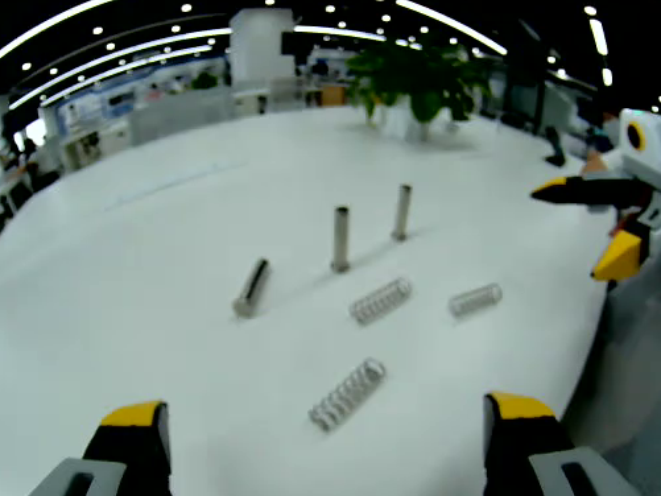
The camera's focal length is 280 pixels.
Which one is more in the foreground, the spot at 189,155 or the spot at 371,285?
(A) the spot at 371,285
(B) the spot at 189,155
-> A
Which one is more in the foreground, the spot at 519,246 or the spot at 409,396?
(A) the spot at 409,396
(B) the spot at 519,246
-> A
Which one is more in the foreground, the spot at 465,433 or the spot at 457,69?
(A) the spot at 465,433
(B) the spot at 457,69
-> A
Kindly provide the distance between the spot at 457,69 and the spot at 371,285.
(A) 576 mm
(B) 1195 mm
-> A
